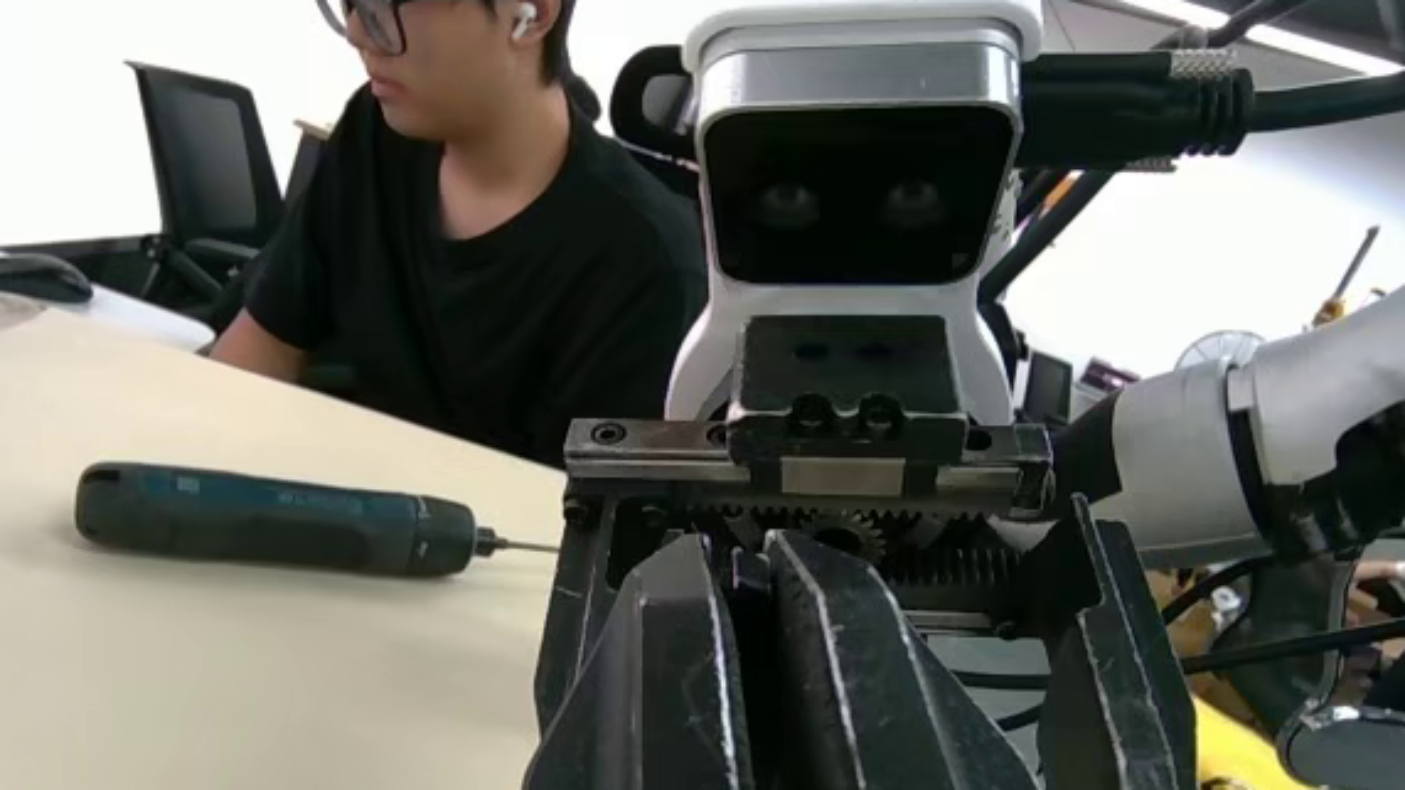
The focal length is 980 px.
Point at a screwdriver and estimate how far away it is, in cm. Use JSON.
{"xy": [134, 508], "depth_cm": 39.9}
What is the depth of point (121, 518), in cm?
39.8
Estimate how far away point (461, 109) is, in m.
0.805
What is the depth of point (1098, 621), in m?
0.128
